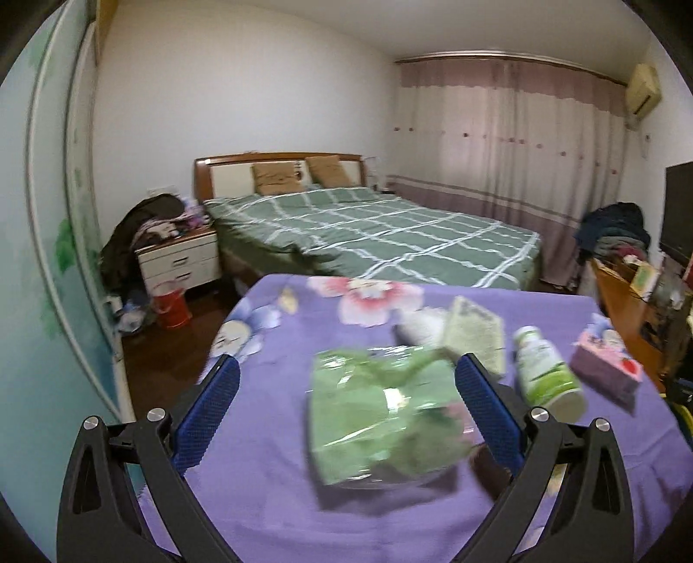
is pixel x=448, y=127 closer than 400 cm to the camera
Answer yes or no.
yes
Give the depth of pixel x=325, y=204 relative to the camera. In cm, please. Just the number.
211.2
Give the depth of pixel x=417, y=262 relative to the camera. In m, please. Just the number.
1.010
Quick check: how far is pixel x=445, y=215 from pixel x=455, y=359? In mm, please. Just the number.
2032
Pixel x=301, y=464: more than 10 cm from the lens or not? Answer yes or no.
yes
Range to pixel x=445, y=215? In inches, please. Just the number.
79.5
